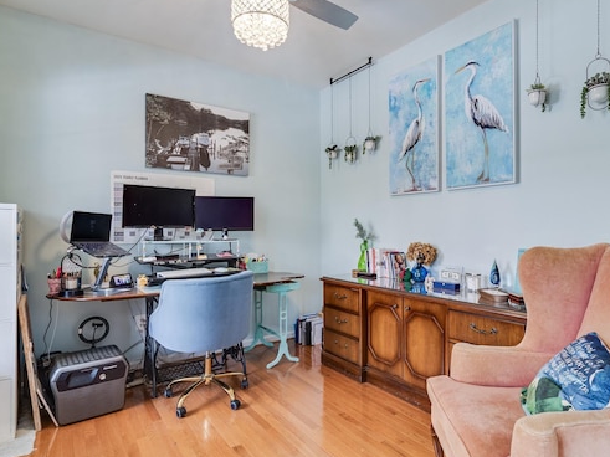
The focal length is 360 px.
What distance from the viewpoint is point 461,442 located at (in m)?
1.23

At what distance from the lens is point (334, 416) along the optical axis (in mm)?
2318

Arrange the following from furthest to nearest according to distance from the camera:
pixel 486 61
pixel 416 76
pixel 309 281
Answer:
1. pixel 309 281
2. pixel 416 76
3. pixel 486 61

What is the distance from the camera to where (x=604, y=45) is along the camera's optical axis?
75.5 inches

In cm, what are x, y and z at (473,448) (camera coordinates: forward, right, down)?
(117, 56, 73)

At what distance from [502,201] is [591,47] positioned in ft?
3.25

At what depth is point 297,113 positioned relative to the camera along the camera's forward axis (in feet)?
13.4

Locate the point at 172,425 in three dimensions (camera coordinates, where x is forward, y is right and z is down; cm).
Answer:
(227, -81, 121)

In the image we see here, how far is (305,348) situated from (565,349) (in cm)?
266

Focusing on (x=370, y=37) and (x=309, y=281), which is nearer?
(x=370, y=37)

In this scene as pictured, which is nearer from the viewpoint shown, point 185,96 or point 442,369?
point 442,369

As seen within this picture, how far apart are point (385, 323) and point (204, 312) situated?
131cm

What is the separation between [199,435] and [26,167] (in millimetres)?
2289

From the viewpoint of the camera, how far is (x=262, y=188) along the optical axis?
386cm

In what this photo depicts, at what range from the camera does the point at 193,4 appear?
103 inches

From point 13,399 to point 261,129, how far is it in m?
2.90

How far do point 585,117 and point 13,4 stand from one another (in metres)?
3.88

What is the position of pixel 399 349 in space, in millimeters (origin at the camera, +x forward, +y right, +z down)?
(2573, 686, 873)

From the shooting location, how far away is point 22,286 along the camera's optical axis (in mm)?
2680

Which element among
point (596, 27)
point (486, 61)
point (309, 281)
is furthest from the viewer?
point (309, 281)

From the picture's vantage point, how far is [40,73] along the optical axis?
2.85 metres

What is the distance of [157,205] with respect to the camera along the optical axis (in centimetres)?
300

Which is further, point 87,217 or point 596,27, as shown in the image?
point 87,217
